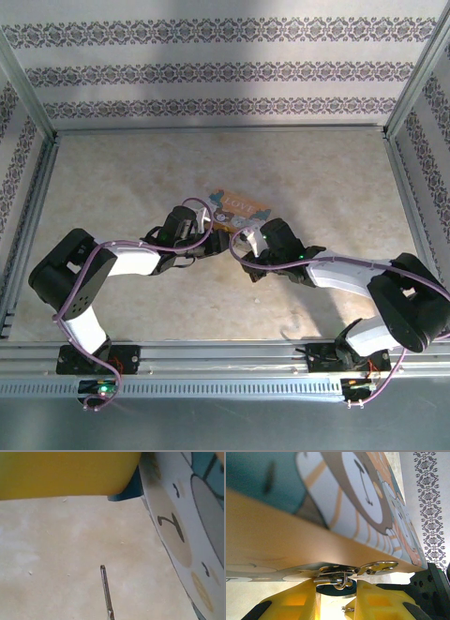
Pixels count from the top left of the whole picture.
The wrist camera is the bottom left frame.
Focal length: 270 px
If you stretched a string from the spot at pixel (x=11, y=614) straight to the spot at pixel (x=23, y=614), how long would it be (cm)?
Roughly 0.7 centimeters
What's the camera's distance to the spot at pixel (x=105, y=542) (cm)?
Roughly 13.7 centimeters
Depth to the spot at pixel (x=8, y=606), please. Use cm.
Roughly 14.3 centimeters
